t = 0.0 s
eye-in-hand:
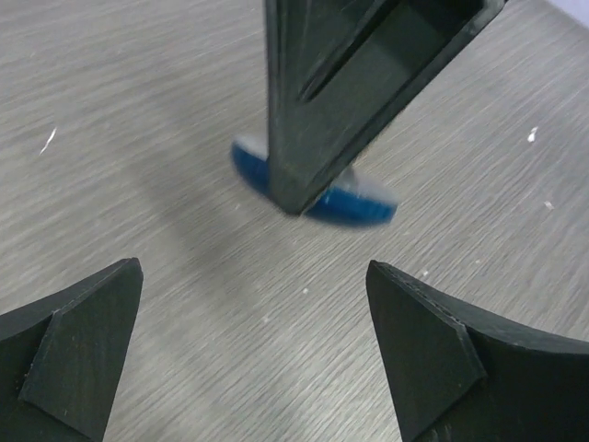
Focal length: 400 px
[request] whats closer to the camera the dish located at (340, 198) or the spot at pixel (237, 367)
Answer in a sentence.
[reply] When the dish located at (340, 198) and the spot at pixel (237, 367) are compared by distance to the camera, the closer is the dish located at (340, 198).
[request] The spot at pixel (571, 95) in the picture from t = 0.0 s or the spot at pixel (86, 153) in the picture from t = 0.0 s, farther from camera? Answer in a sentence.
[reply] Comparing how far the spot at pixel (571, 95) in the picture from t = 0.0 s and the spot at pixel (86, 153) in the picture from t = 0.0 s are from the camera, the farther is the spot at pixel (571, 95) in the picture from t = 0.0 s.
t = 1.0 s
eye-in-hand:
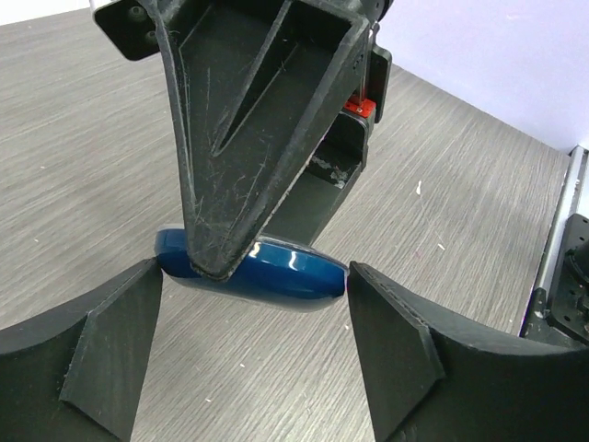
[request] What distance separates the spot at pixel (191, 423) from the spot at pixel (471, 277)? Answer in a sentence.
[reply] A string stretched from the spot at pixel (191, 423) to the spot at pixel (471, 277) would measure 30.2 cm.
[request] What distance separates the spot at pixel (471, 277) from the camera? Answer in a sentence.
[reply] From where the picture was taken, the spot at pixel (471, 277) is about 41.4 cm away.
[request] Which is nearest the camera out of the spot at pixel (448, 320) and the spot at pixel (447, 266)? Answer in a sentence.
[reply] When the spot at pixel (448, 320) and the spot at pixel (447, 266) are compared by distance to the camera, the closer is the spot at pixel (448, 320).
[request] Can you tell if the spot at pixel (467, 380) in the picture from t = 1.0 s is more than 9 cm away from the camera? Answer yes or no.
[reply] no
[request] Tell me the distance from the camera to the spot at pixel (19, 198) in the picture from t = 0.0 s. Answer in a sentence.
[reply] Along the camera's viewing axis, the spot at pixel (19, 198) in the picture from t = 0.0 s is 24.7 cm out.
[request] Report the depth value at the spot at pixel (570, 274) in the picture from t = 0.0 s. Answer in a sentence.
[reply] Measured from the camera, the spot at pixel (570, 274) in the picture from t = 0.0 s is 33.8 cm away.
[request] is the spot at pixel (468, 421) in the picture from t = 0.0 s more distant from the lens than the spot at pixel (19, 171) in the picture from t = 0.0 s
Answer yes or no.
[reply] no
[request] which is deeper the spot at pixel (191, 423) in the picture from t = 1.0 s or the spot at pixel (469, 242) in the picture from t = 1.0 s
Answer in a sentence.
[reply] Ranking the spot at pixel (191, 423) in the picture from t = 1.0 s and the spot at pixel (469, 242) in the picture from t = 1.0 s by depth, the farther comes out as the spot at pixel (469, 242) in the picture from t = 1.0 s.
